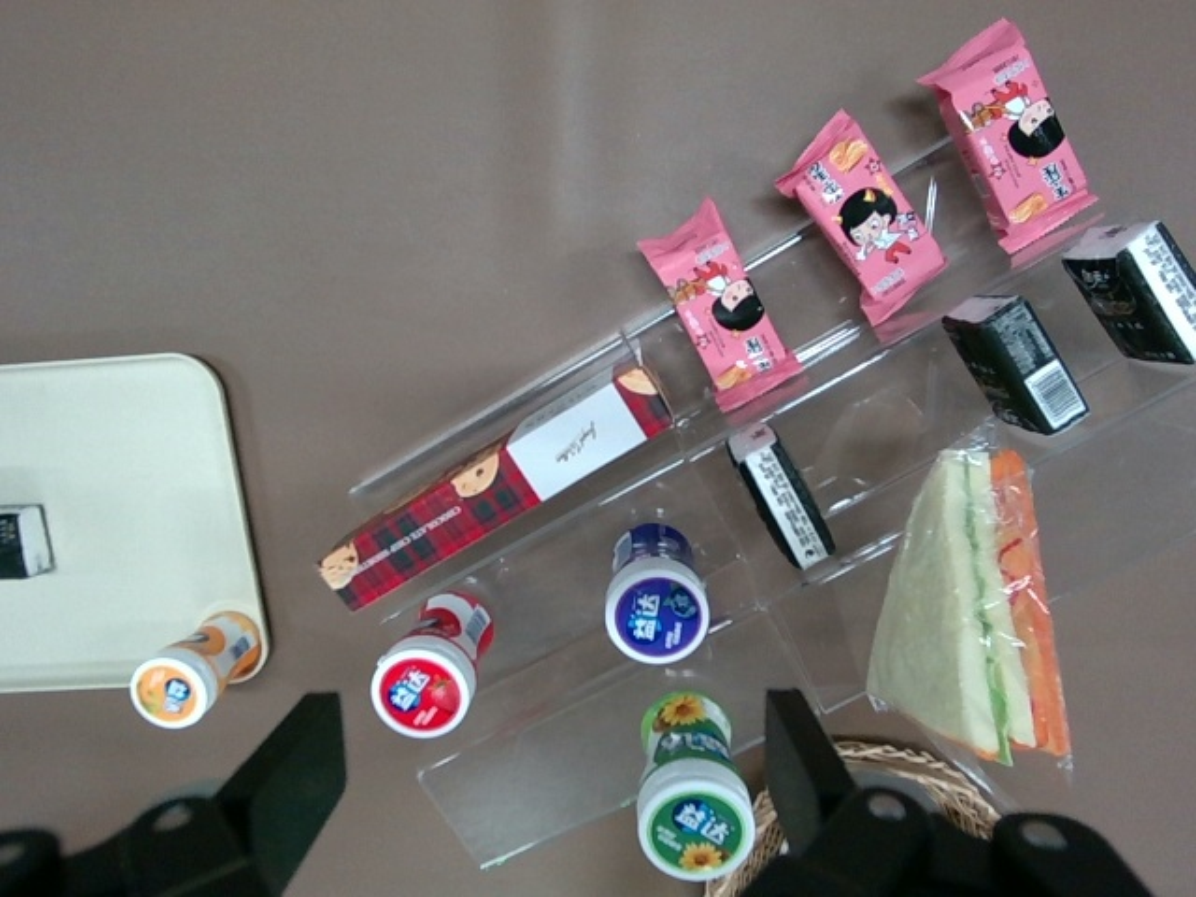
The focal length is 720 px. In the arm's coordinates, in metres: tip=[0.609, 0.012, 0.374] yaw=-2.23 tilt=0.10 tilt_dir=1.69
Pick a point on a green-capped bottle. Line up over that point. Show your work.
Green-capped bottle: pixel (696, 813)
Going straight down, the gripper lands at: (624, 448)
Gap right in the picture ≈ 0.037 m
Gap up in the picture ≈ -0.150 m
Picture right, in the arm's axes = (cos(yaw), sin(yaw)) = (cos(-2.23), sin(-2.23)) = (-0.612, -0.790)
Picture up, in the arm's axes = (-sin(yaw), cos(yaw)) = (0.790, -0.612)
Move = gap right · picture right + gap up · picture up = 0.037 · (-0.612, -0.790) + (-0.150) · (0.790, -0.612) = (-0.141, 0.063) m
New position = tip + move = (0.609, 0.012) + (-0.141, 0.063) = (0.468, 0.075) m
Length of the move = √((-0.141)² + 0.063²) = 0.154 m
Already lined up (within 0.02 m)? 0.154 ≥ 0.02, so no
